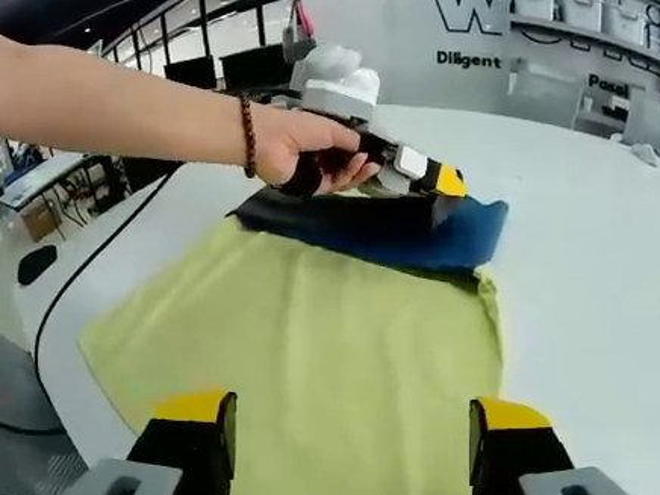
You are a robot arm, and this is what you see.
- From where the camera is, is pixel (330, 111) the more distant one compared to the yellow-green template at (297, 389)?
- yep
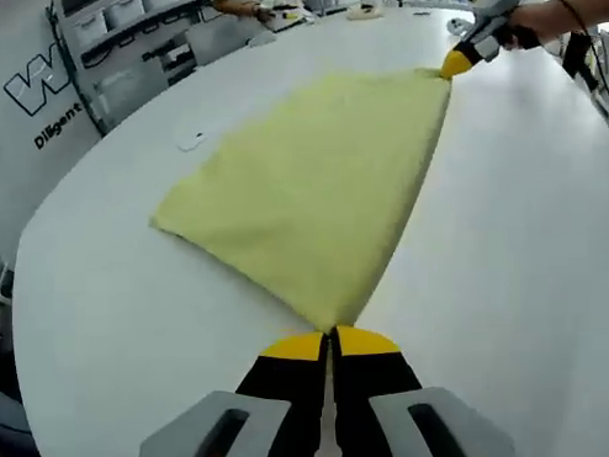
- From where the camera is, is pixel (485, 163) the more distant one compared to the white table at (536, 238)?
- yep
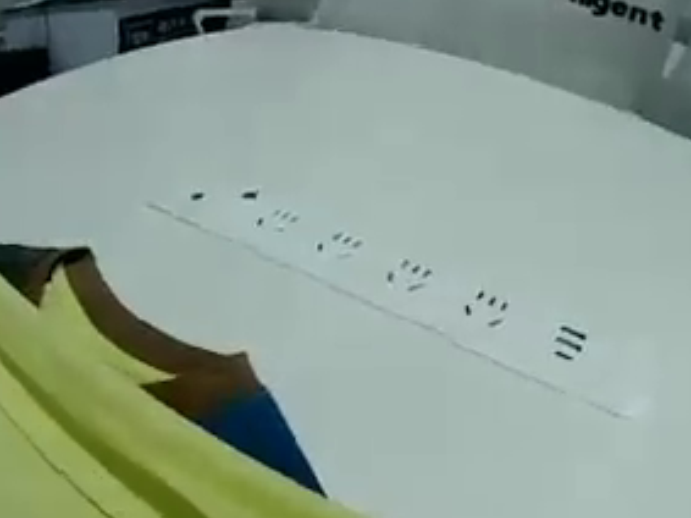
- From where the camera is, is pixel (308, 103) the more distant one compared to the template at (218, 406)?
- yep
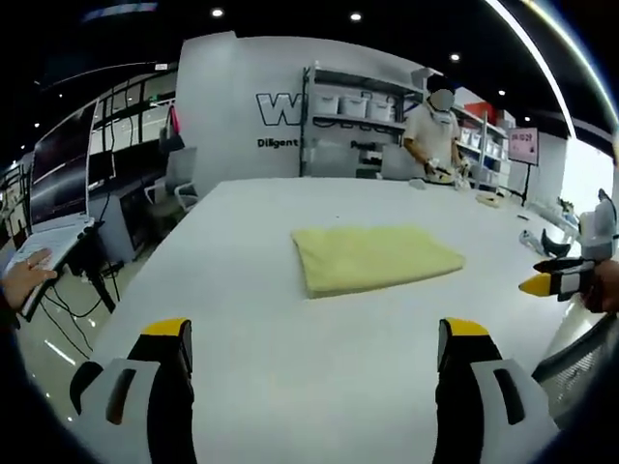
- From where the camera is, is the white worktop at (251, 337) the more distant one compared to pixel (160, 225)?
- nope
